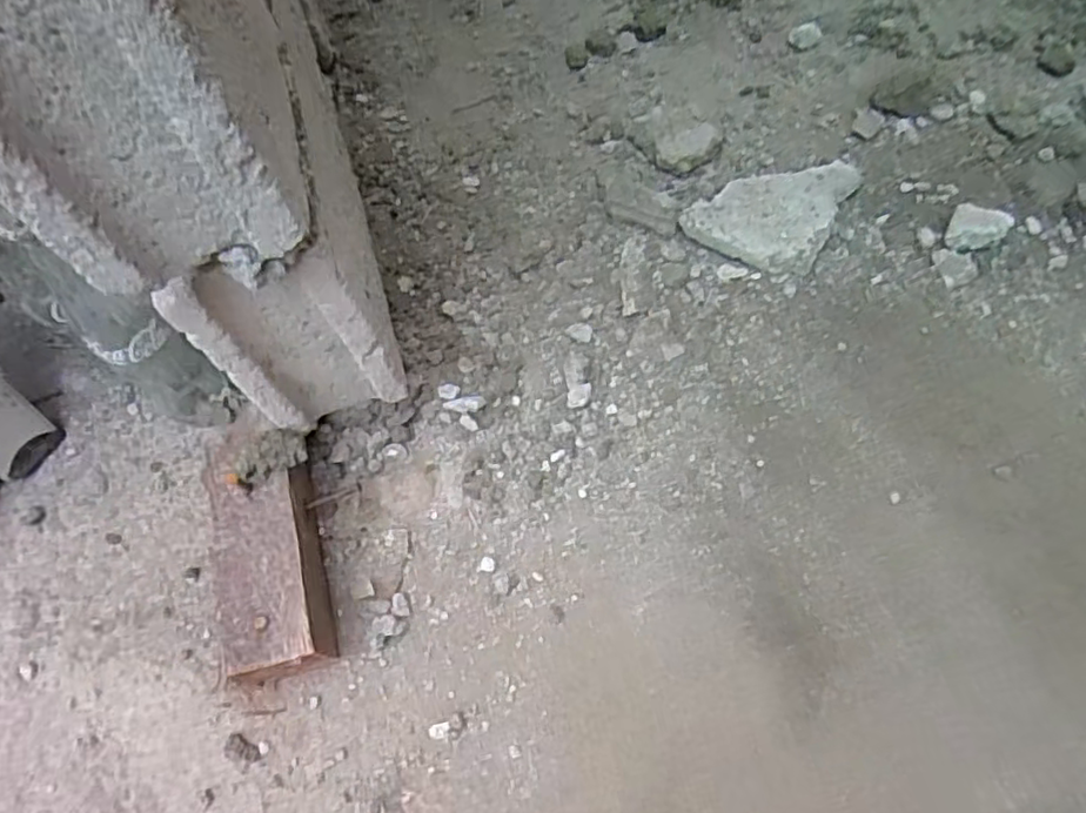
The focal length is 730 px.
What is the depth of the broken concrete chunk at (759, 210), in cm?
64.3
